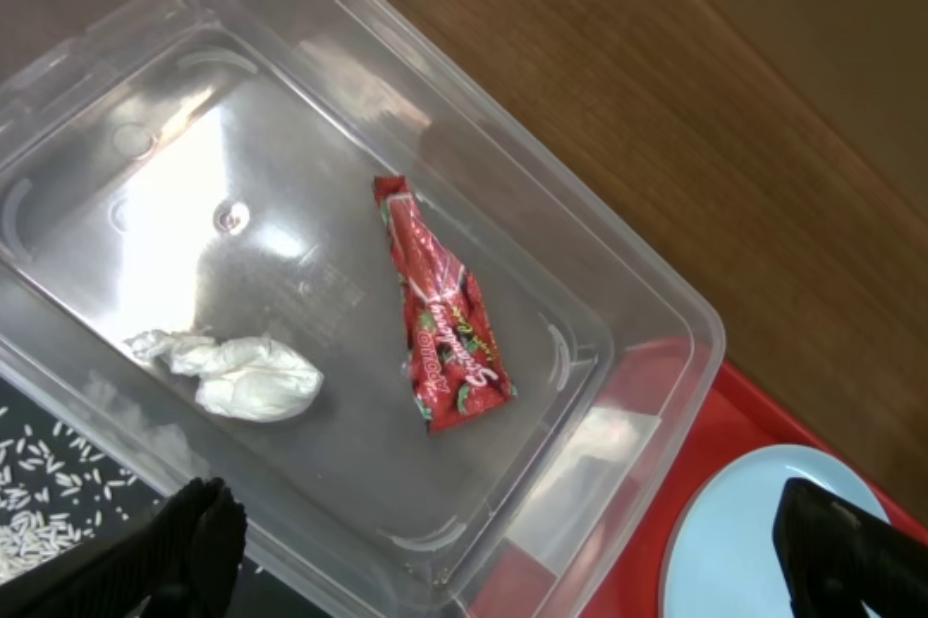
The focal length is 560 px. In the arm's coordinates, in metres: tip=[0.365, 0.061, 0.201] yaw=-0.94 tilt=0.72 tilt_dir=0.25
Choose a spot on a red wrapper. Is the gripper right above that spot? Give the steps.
Red wrapper: at (444, 327)
Where the gripper would land: (381, 452)
Error right in the picture ≈ 0.026 m
Error up in the picture ≈ 0.065 m
Picture right, in the arm's axes = (cos(yaw), sin(yaw)) = (cos(-0.94), sin(-0.94)) = (0.590, -0.808)
Picture up, in the arm's axes = (-sin(yaw), cos(yaw)) = (0.808, 0.590)
Move = error right · picture right + error up · picture up = 0.026 · (0.590, -0.808) + 0.065 · (0.808, 0.590) = (0.068, 0.017) m
Target = tip + move = (0.365, 0.061) + (0.068, 0.017) = (0.433, 0.078) m
Length of the move = √(0.068² + 0.017²) = 0.070 m
Lined up (within 0.02 m)? 0.070 ≥ 0.02, so no
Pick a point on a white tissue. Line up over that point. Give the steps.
White tissue: at (243, 368)
Where the gripper would land: (381, 452)
Error right in the picture ≈ -0.066 m
Error up in the picture ≈ 0.038 m
Picture right, in the arm's axes = (cos(yaw), sin(yaw)) = (cos(-0.94), sin(-0.94)) = (0.590, -0.808)
Picture up, in the arm's axes = (-sin(yaw), cos(yaw)) = (0.808, 0.590)
Move = error right · picture right + error up · picture up = -0.066 · (0.590, -0.808) + 0.038 · (0.808, 0.590) = (-0.008, 0.076) m
Target = tip + move = (0.365, 0.061) + (-0.008, 0.076) = (0.357, 0.137) m
Length of the move = √((-0.008)² + 0.076²) = 0.076 m
Lined up to begin with (within 0.02 m)? 0.076 ≥ 0.02, so no
